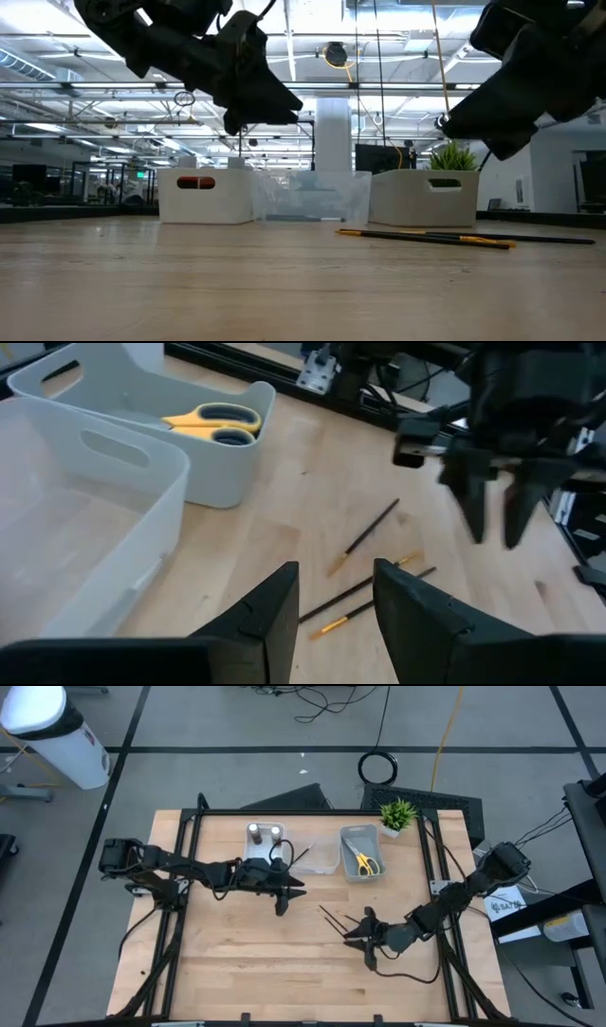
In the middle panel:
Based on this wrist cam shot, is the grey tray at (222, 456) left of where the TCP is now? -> Yes.
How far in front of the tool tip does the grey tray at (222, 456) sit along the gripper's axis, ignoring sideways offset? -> 0.155 meters ahead.
